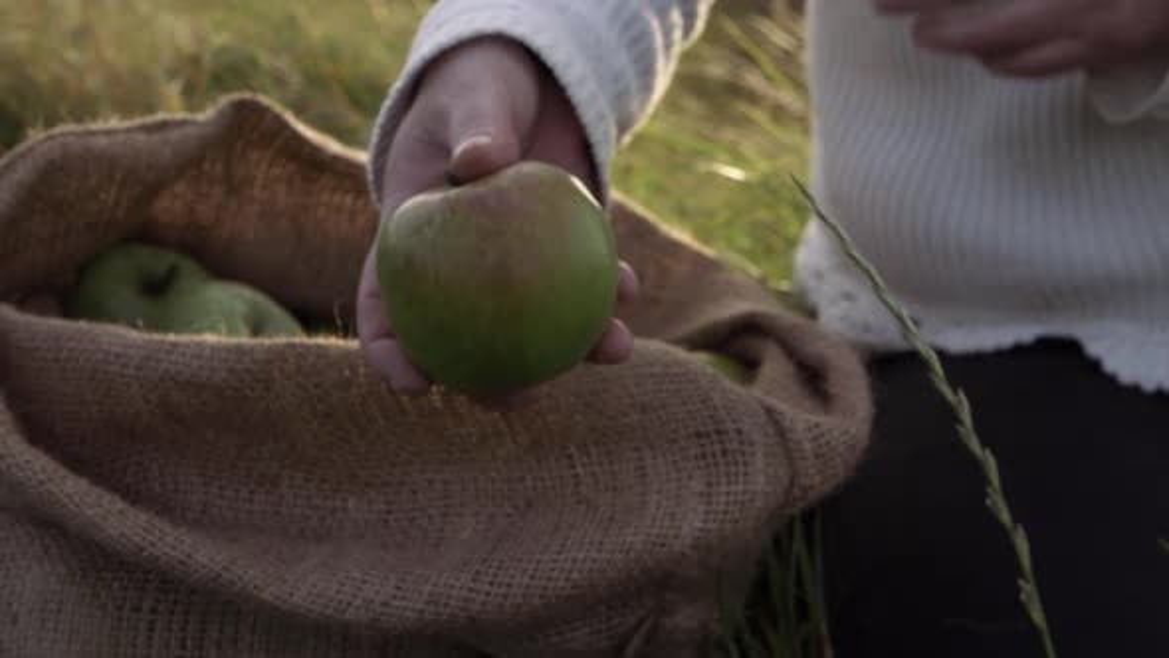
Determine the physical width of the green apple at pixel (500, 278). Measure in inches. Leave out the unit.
3.1
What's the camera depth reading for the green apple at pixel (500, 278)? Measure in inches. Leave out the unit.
29.5
